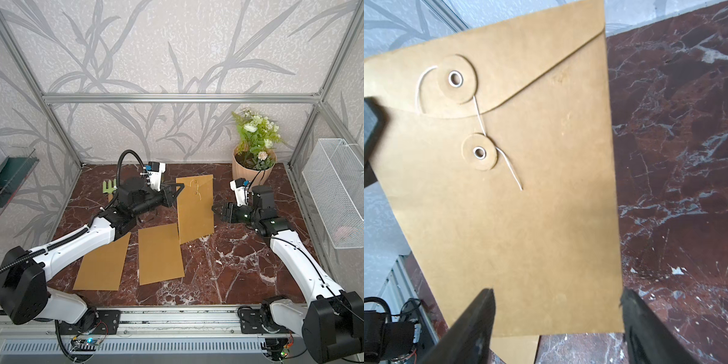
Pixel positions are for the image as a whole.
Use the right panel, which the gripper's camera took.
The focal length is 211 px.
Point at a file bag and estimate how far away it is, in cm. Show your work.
Position in the image: (509, 200)
Edges: (460, 32), (540, 334)
Size in pixels = √((540 - 460)² + (334 - 32)²) = 312 px
True size ≈ 22.6 cm
Distance from the camera = focal length · true size / size in pixels = 211 · 22.6 / 312 = 15.3 cm
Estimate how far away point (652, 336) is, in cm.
6.8
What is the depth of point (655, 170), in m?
0.302
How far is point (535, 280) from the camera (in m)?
0.172
